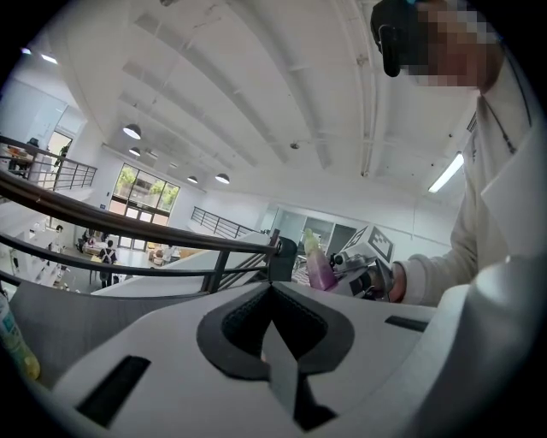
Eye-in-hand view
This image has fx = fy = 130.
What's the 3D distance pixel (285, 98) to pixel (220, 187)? ~203.8 in
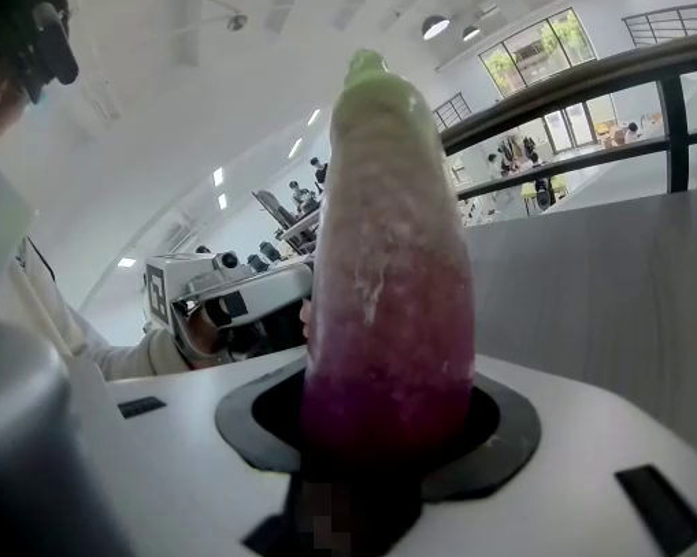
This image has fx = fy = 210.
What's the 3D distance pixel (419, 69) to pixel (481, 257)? ~267.8 in
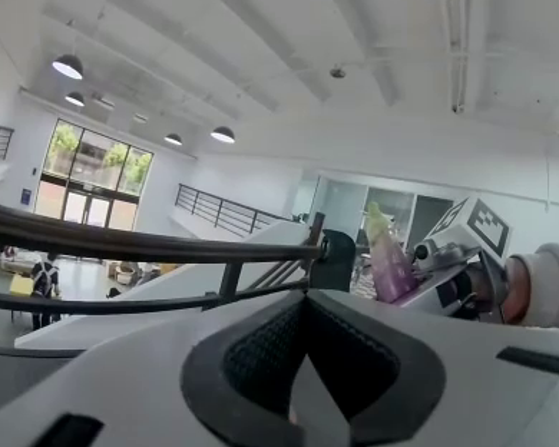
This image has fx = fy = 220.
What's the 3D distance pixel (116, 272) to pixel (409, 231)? ~336.8 in
